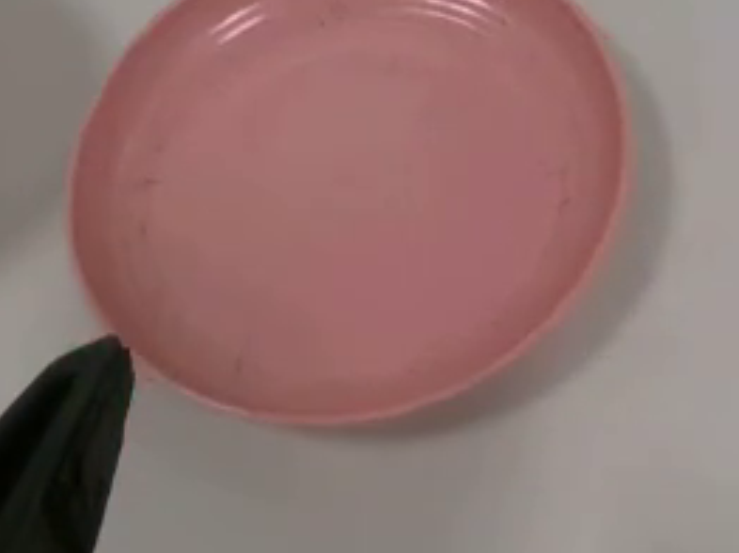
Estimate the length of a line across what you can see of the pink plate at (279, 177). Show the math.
Physical span ≈ 16.9 cm
Edges: (71, 177), (627, 177)
Apparent span = 627 − 71 = 556 px
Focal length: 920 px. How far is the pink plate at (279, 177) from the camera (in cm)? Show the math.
Depth = focal length × physical span / apparent span = 920 × 16.9 / 556 = 28.0 cm
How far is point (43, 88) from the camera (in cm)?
32.3
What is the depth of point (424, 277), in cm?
27.2
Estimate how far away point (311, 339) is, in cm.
27.0
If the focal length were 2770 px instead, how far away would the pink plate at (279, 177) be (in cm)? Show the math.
Depth = focal length × physical span / apparent span = 2770 × 16.9 / 556 = 84.2 cm
